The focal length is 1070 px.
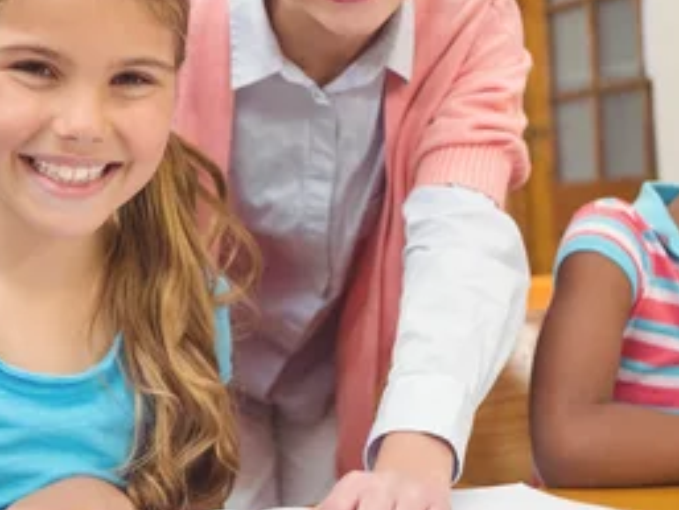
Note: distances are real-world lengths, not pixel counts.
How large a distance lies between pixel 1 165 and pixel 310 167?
1.41ft

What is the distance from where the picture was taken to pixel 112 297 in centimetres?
95

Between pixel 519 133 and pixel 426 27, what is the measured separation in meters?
0.16

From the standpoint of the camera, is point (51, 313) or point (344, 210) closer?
point (51, 313)

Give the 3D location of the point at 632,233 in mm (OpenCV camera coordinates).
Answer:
(302, -24, 1153)

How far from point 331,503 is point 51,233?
1.17 feet

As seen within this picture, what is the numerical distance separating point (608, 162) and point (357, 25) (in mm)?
2746

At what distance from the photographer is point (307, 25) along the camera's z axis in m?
1.10

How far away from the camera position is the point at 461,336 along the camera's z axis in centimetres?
89

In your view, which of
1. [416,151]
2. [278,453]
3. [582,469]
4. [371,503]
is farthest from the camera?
[278,453]

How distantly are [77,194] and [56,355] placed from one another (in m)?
0.16

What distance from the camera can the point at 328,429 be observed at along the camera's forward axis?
4.58ft

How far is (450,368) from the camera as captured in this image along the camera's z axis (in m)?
0.86

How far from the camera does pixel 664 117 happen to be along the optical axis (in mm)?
2540

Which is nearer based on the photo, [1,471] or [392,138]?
[1,471]

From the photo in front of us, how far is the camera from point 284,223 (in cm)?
119

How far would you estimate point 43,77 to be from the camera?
2.60ft

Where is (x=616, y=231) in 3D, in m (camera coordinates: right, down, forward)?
(0.28, -0.03, 1.14)

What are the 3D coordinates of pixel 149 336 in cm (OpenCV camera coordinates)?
(-17, 7, 94)

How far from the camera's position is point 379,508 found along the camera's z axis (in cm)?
65

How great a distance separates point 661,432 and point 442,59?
1.40 feet

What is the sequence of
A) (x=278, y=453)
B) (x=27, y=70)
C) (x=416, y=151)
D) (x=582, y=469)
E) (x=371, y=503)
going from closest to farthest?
(x=371, y=503) → (x=27, y=70) → (x=582, y=469) → (x=416, y=151) → (x=278, y=453)

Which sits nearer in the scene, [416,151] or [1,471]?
[1,471]
